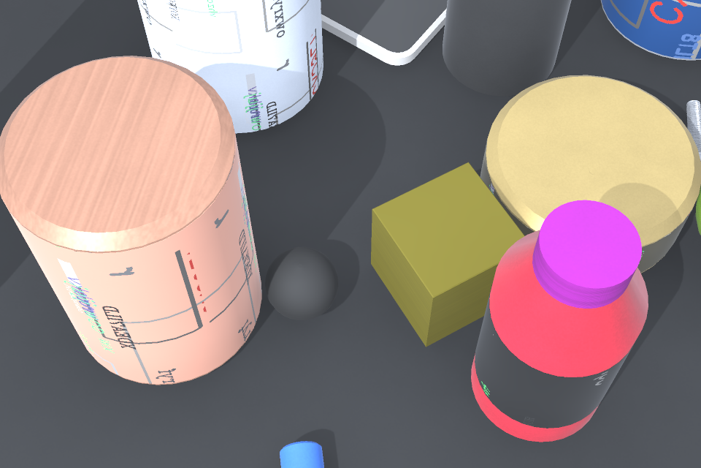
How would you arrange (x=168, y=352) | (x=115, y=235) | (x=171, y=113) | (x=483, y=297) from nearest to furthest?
1. (x=115, y=235)
2. (x=171, y=113)
3. (x=168, y=352)
4. (x=483, y=297)

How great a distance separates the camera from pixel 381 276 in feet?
1.327

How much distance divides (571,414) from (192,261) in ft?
0.465

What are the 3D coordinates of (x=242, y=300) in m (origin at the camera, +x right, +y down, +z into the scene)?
(-0.039, 0.024, 0.364)

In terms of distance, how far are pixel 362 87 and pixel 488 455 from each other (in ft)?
0.584

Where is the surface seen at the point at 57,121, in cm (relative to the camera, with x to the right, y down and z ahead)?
(-9.1, -3.5, 31.1)

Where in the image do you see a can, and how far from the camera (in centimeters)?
[136,214], 29.4 centimeters

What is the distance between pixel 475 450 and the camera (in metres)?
0.370

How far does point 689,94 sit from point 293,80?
0.180 meters

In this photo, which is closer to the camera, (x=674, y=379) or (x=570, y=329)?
(x=570, y=329)

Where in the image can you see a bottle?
(560, 322)

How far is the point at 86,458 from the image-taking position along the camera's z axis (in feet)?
1.213

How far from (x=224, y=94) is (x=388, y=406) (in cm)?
14.4

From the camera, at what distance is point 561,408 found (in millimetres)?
342

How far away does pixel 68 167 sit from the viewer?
0.303m

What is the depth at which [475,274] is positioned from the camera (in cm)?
36.0

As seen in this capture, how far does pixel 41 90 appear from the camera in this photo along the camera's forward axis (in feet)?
1.042

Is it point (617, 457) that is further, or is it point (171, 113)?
point (617, 457)

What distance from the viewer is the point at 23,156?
0.305 m
